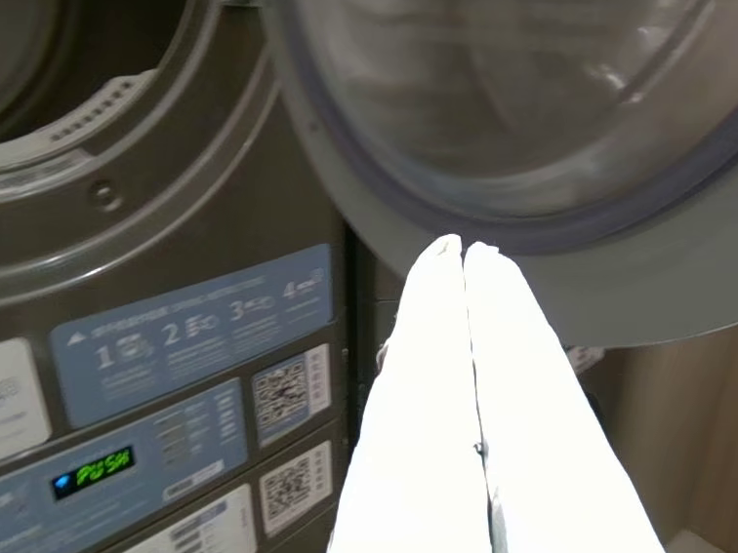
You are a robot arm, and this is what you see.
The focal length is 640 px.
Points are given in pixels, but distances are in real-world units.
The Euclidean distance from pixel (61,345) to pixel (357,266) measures 35 centimeters.
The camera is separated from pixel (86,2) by 93 centimeters.
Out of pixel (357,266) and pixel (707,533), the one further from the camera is pixel (707,533).
